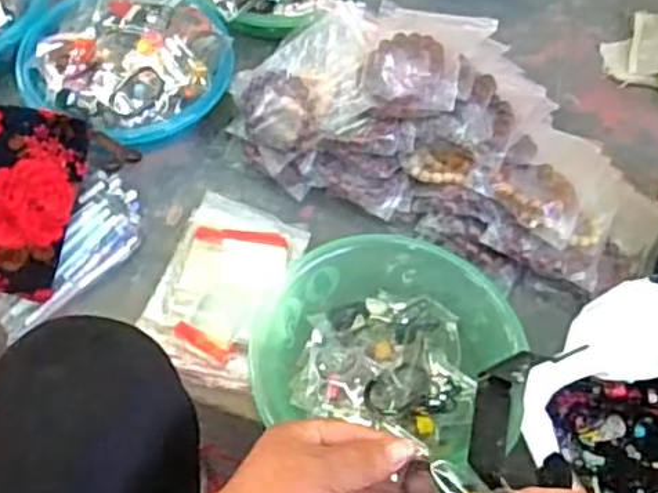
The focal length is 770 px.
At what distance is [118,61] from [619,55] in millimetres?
618

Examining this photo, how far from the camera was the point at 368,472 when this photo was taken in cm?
42.1

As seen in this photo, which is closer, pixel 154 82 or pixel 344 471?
pixel 344 471

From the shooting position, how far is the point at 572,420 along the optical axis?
2.279 feet

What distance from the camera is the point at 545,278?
2.564 feet

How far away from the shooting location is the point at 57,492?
0.409 metres

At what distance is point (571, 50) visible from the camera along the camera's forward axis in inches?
39.04

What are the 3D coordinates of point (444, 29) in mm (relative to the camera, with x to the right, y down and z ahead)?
(117, -221, 782)

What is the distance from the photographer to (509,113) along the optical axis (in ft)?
2.495

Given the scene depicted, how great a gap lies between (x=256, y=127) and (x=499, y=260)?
28.7 cm

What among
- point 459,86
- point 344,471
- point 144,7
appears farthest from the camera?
point 144,7

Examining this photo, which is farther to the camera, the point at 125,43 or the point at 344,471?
the point at 125,43

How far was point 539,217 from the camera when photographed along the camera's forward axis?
75.9 cm

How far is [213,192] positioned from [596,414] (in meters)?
0.428

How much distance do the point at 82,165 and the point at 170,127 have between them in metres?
0.113

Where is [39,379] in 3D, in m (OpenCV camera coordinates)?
(-0.160, 0.073, 0.425)

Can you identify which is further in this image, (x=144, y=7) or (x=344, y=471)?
(x=144, y=7)

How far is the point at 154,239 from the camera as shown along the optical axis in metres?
0.793

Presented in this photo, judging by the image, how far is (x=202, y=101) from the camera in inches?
31.96

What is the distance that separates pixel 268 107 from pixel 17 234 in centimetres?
28.1

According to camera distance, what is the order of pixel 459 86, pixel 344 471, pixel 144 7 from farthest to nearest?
pixel 144 7
pixel 459 86
pixel 344 471

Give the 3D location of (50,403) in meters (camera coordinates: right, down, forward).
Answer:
(-0.152, 0.086, 0.421)

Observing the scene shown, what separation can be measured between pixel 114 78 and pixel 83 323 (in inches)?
16.21
